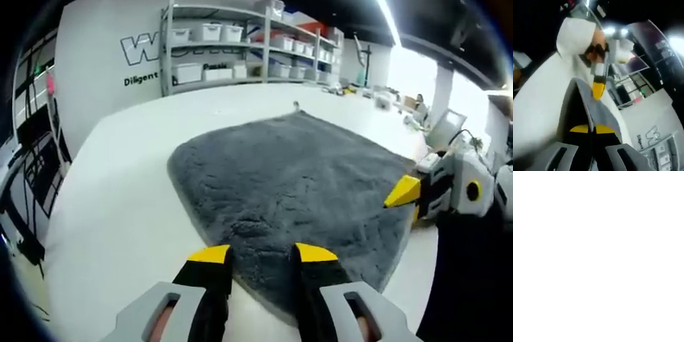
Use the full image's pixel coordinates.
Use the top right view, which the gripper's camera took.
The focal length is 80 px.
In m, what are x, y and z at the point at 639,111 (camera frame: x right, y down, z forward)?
(1.473, 0.892, 2.472)

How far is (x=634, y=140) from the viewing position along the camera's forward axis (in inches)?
76.55

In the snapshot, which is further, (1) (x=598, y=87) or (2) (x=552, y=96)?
(1) (x=598, y=87)

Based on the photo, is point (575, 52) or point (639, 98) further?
point (639, 98)

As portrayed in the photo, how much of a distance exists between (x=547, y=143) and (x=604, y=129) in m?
0.07

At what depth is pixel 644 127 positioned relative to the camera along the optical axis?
2.08 meters

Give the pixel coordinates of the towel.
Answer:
(594,107)

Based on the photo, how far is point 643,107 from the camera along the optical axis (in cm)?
246.1

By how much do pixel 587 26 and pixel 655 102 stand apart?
10.181 ft

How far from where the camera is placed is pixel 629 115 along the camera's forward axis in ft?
8.40

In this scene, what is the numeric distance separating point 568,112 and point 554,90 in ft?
0.14

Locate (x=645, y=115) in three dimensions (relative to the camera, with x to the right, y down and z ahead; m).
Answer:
(1.682, 1.006, 2.276)

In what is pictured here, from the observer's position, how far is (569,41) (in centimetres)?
16.2

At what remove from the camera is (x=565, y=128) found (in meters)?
0.09

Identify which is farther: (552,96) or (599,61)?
(599,61)

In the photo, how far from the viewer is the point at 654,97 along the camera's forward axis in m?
2.40

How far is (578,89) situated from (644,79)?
4.50 meters

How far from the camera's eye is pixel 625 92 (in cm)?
367.3
